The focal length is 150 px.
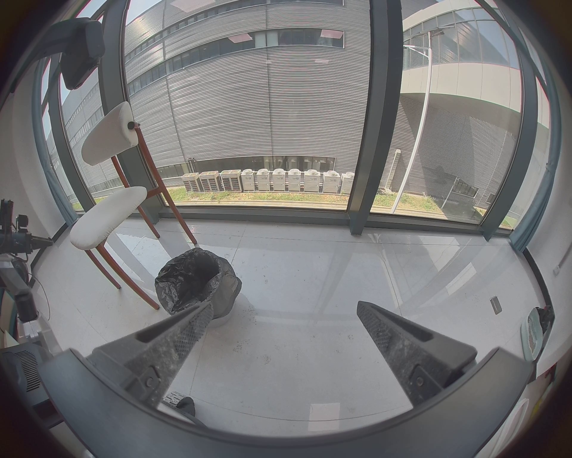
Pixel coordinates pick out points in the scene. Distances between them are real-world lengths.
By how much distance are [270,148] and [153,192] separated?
62.3 cm

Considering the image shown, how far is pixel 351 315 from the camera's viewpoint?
54.5 cm

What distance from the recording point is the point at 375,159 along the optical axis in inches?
23.14

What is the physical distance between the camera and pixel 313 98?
589mm

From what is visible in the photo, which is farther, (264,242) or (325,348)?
(264,242)

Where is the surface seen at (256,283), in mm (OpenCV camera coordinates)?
(-129, 241, 666)

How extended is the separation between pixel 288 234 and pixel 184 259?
0.566 meters

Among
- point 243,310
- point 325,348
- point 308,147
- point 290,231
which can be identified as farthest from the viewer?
point 290,231

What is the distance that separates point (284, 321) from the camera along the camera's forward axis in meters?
0.544

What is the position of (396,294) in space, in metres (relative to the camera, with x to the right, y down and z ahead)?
(0.516, 0.299, 0.590)

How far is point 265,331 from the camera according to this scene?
51.4 centimetres

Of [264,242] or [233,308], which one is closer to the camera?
[233,308]

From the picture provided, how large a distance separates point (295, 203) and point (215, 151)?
1.921ft

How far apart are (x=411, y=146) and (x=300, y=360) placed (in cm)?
113.6

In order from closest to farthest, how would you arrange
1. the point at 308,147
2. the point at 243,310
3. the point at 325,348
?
the point at 325,348 → the point at 243,310 → the point at 308,147

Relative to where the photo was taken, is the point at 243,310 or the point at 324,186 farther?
the point at 324,186

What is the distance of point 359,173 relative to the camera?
2.479 feet

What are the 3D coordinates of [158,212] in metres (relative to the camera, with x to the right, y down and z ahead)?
(-1.025, -0.139, 1.025)

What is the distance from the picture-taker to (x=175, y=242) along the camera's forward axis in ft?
2.824

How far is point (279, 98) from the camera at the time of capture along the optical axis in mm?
606

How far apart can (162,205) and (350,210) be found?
1427 millimetres

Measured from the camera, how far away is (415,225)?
34.84 inches

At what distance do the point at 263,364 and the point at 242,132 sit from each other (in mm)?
1040
